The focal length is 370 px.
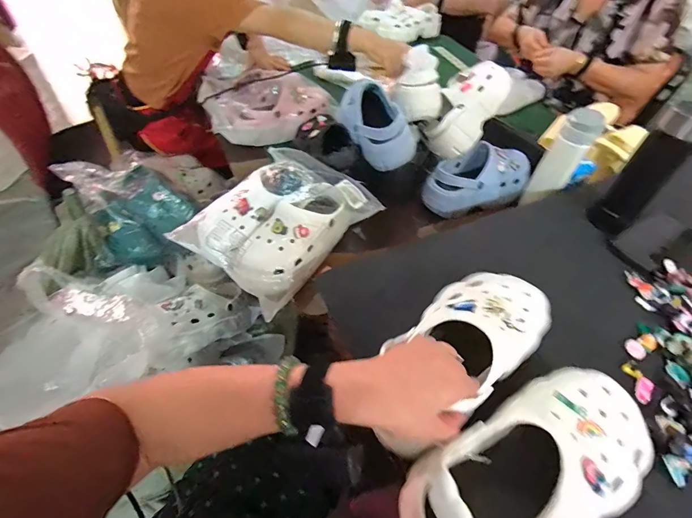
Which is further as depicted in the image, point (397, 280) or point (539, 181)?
point (539, 181)

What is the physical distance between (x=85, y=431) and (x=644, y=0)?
150.2cm

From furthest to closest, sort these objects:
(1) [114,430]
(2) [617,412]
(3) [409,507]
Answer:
(2) [617,412] > (3) [409,507] > (1) [114,430]

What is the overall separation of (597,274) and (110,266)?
3.075 ft

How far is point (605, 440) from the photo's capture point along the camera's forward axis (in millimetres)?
339

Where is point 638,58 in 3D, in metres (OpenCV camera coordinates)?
(0.841, -0.577, 1.053)

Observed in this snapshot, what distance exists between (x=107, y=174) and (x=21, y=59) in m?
1.216

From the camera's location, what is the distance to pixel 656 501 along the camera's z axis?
0.397 m

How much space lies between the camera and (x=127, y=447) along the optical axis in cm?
28.1

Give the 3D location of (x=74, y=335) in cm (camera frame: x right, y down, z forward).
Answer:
(-49.3, 13.8, 66.5)

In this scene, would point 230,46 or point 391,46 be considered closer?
point 391,46

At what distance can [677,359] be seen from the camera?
0.469 metres

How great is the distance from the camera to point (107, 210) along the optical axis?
2.711 ft

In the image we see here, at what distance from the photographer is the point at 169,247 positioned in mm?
854

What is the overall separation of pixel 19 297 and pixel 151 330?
3.274 feet

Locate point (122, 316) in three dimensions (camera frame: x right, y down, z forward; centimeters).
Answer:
(-37.1, 9.5, 60.8)

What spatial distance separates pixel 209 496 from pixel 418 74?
0.816 m

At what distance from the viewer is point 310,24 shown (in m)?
0.947

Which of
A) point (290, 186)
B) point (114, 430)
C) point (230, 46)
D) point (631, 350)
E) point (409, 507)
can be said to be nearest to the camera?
point (114, 430)

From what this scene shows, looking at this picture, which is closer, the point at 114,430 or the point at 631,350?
the point at 114,430

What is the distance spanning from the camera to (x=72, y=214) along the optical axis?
760 mm

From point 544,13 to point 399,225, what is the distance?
979mm

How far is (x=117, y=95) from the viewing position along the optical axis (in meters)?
1.003
